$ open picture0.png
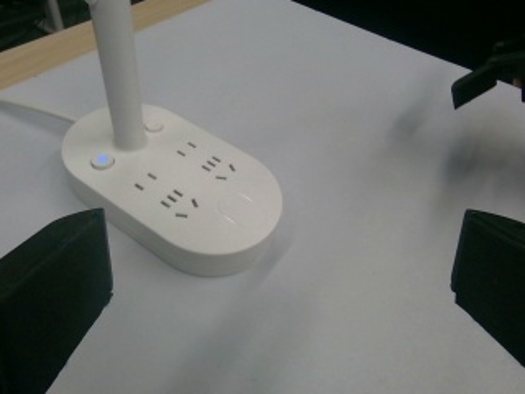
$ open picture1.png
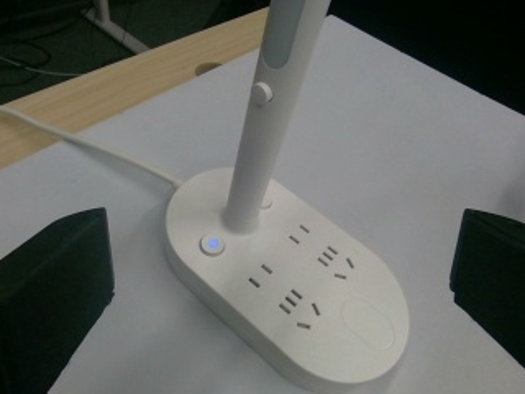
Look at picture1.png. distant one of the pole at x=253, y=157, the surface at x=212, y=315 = surface at x=212, y=315
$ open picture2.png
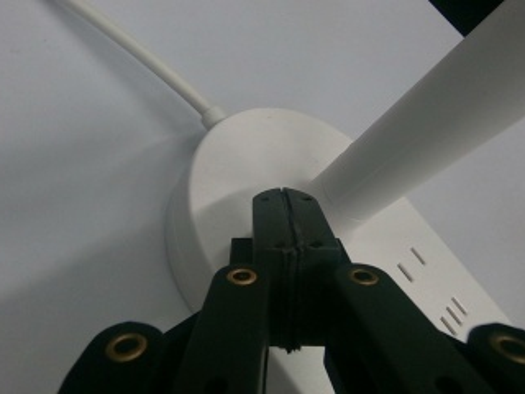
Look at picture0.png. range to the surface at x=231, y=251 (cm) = 22.2
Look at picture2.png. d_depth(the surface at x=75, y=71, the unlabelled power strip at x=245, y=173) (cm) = 2.5
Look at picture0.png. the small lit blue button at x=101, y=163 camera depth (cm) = 24.8
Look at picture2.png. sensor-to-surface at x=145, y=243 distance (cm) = 12.7
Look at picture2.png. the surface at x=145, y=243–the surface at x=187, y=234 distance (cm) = 2.6
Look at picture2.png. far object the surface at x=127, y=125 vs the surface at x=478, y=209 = surface at x=478, y=209
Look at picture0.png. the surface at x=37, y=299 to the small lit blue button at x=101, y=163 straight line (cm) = 20.7
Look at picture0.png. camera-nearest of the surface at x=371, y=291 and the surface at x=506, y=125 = surface at x=371, y=291
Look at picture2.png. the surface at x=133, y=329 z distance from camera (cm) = 5.8
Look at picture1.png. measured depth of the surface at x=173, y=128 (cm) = 33.3
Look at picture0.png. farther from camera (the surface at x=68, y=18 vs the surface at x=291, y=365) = surface at x=68, y=18
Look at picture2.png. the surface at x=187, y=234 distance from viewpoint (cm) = 11.0
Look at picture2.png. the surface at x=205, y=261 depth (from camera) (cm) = 10.3
